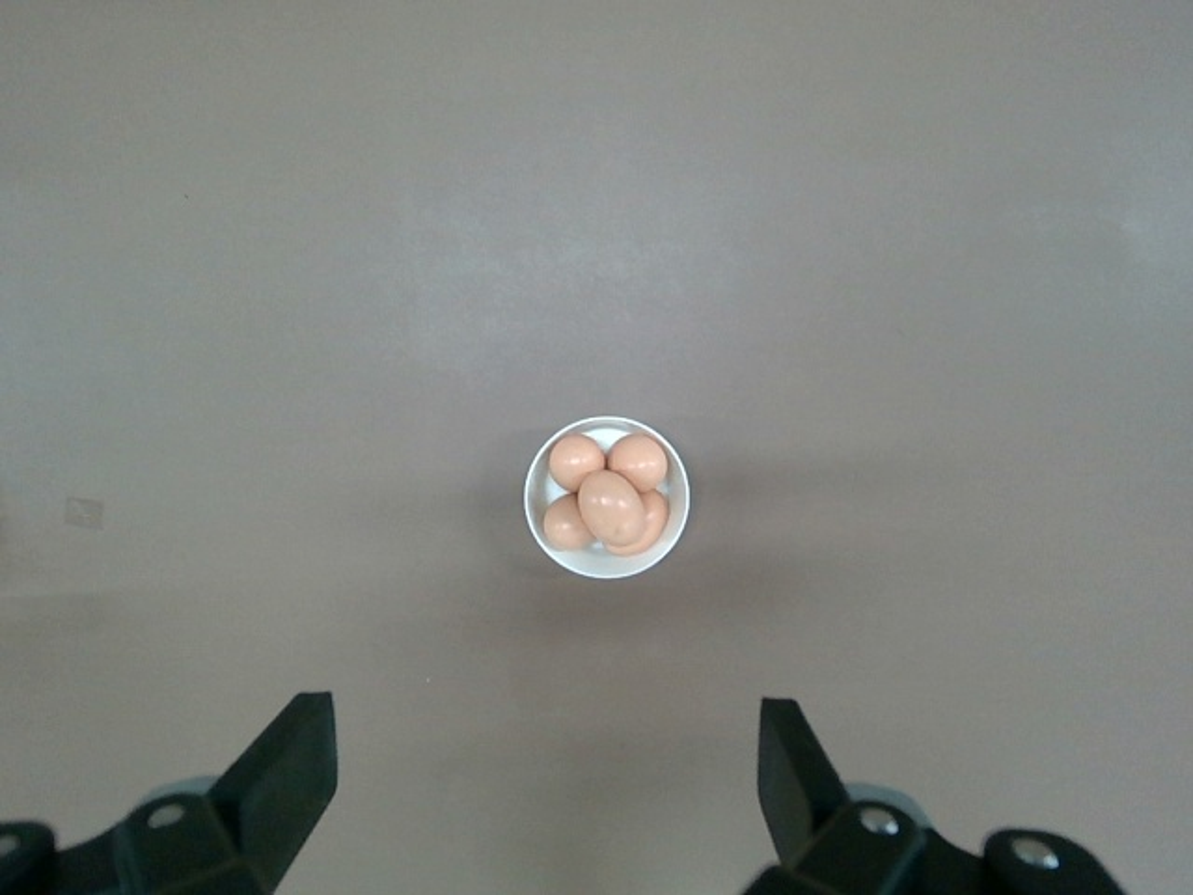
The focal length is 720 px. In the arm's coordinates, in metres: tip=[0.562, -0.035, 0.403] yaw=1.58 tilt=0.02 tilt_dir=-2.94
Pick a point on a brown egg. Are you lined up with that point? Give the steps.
Brown egg: pixel (610, 504)
Spot straight below the gripper: (582, 489)
Gap right in the picture ≈ 0.019 m
Gap up in the picture ≈ -0.010 m
Picture right, in the arm's axes = (cos(yaw), sin(yaw)) = (cos(1.58), sin(1.58)) = (-0.009, 1.000)
Picture up, in the arm's axes = (-sin(yaw), cos(yaw)) = (-1.000, -0.009)
Move = gap right × picture right + gap up × picture up = 0.019 × (-0.009, 1.000) + (-0.010) × (-1.000, -0.009) = (0.010, 0.019) m
Goal = tip + move = (0.562, -0.035) + (0.010, 0.019) = (0.572, -0.016) m
Distance to move = √(0.010² + 0.019²) = 0.021 m
Lined up (within 0.02 m)? 0.021 ≥ 0.02, so no
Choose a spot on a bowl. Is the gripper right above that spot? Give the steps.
Bowl: pixel (593, 560)
Spot straight below the gripper: (582, 489)
Gap right in the picture ≈ 0.006 m
Gap up in the picture ≈ -0.058 m
Picture right, in the arm's axes = (cos(yaw), sin(yaw)) = (cos(1.58), sin(1.58)) = (-0.009, 1.000)
Picture up, in the arm's axes = (-sin(yaw), cos(yaw)) = (-1.000, -0.009)
Move = gap right × picture right + gap up × picture up = 0.006 × (-0.009, 1.000) + (-0.058) × (-1.000, -0.009) = (0.058, 0.007) m
Goal = tip + move = (0.562, -0.035) + (0.058, 0.007) = (0.620, -0.028) m
Distance to move = √(0.058² + 0.007²) = 0.058 m
Lined up (within 0.02 m)? 0.058 ≥ 0.02, so no
